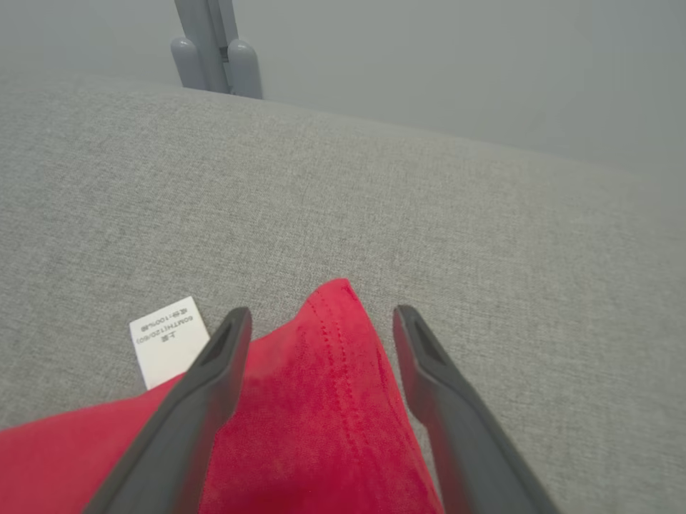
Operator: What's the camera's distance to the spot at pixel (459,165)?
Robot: 19.8cm
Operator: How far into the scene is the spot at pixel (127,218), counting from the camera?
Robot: 16.1cm
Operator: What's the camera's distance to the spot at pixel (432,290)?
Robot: 14.9cm
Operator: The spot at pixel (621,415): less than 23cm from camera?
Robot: yes
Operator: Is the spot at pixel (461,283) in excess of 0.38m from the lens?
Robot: no
